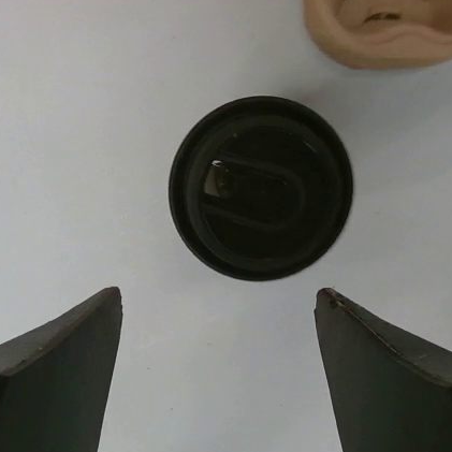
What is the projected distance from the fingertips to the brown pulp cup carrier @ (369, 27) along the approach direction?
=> Around 0.160 metres forward.
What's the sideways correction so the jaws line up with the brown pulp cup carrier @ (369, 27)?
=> For the brown pulp cup carrier @ (369, 27): 0.084 metres right.
